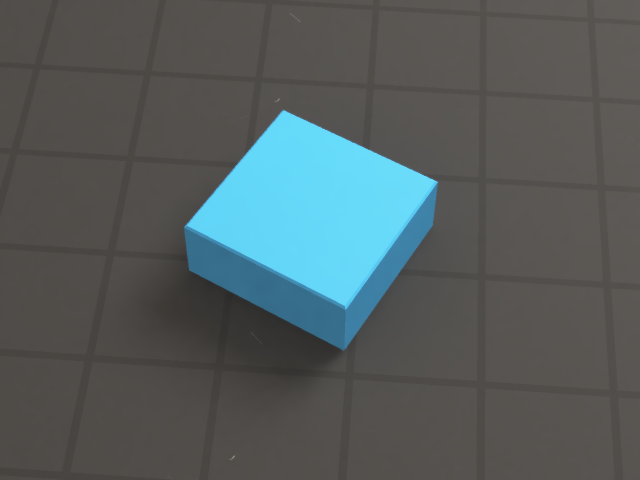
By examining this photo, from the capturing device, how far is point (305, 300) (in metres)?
0.462

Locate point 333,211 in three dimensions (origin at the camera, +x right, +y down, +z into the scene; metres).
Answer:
(0.005, -0.010, 0.476)

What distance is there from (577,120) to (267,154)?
12.9 centimetres

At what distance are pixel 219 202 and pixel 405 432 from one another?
10.2cm

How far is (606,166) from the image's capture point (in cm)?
52.4

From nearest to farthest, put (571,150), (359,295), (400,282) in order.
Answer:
(359,295) < (400,282) < (571,150)

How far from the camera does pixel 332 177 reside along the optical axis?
1.591 feet

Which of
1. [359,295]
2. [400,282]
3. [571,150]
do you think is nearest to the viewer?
[359,295]

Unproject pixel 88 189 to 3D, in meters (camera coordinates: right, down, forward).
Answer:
(-0.087, -0.019, 0.515)

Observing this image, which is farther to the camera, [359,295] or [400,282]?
[400,282]

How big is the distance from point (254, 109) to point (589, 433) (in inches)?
7.23

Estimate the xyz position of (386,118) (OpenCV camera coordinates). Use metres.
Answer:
(0.026, -0.048, 0.537)

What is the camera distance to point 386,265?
0.473 meters

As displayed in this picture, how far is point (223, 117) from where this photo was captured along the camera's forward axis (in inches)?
21.15

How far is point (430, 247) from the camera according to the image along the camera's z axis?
19.69 inches

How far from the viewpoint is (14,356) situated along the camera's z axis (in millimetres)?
472

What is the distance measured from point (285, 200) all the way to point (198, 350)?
2.36 inches

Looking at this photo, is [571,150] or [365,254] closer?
[365,254]

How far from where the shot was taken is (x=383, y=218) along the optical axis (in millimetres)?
474

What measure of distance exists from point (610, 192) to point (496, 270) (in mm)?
58

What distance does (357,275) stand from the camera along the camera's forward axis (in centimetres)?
46.0

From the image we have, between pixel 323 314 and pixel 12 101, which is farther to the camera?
pixel 12 101

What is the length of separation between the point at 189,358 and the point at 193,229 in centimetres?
4.4
